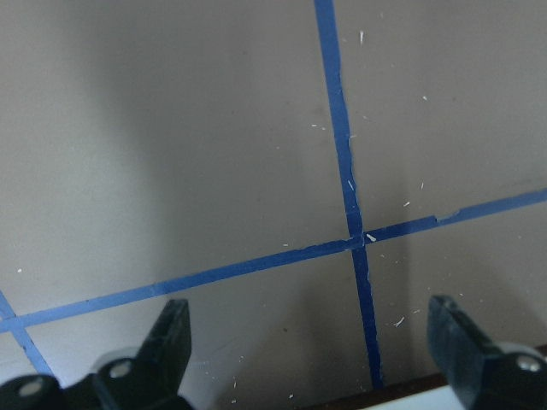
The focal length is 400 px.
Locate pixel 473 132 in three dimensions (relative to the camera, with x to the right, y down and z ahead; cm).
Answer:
(11.8, -4.3, 24.4)

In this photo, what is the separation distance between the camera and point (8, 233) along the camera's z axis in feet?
0.79

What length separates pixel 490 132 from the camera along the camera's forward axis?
24.5 cm

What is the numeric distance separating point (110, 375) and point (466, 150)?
0.23m

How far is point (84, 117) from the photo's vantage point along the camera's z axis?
218 millimetres

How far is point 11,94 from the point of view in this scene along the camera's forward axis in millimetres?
210

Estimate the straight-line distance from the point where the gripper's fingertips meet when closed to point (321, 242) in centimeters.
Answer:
10.8

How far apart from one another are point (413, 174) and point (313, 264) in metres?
0.09

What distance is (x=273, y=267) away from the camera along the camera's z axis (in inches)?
10.59

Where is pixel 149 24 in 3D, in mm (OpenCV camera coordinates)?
(-66, -92, 203)

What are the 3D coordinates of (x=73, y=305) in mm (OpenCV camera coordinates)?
(-138, 68, 266)

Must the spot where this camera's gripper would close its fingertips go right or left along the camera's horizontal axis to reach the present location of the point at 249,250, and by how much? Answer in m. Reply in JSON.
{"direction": "left", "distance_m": 0.032}

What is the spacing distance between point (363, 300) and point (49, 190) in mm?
216

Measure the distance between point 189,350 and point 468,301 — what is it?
0.23 meters

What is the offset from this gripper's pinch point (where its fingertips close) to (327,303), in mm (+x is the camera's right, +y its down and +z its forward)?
(23, 33, 127)

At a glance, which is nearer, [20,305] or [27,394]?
[27,394]

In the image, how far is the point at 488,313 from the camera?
0.30 meters

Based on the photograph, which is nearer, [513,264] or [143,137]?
[143,137]

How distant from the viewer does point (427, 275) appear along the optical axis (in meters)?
0.28

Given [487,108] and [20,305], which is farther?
[20,305]

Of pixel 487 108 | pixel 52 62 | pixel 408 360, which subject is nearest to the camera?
pixel 52 62

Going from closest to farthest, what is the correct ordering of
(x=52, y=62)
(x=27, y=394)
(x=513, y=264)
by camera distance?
(x=27, y=394) → (x=52, y=62) → (x=513, y=264)

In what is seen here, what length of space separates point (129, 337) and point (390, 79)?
0.796 ft

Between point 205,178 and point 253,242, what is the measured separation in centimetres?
5.3

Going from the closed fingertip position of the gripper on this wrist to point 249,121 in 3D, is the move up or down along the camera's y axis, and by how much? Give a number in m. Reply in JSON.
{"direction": "up", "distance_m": 0.086}

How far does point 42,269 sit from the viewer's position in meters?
0.25

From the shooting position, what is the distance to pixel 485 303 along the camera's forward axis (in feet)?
0.98
